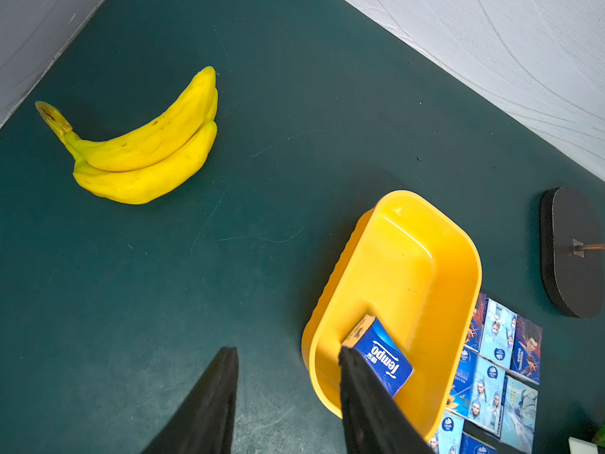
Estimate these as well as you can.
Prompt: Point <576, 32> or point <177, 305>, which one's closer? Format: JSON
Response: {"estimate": "point <177, 305>"}

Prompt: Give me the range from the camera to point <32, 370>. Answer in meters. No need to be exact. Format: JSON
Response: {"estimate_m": 0.23}

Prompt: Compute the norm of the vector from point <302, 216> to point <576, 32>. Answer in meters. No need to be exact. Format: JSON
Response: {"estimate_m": 0.47}

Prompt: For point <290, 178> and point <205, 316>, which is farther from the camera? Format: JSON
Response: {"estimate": "point <290, 178>"}

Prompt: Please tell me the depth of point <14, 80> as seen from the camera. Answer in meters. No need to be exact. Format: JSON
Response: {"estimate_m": 0.26}

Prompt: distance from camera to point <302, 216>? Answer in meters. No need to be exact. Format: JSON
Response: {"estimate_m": 0.33}

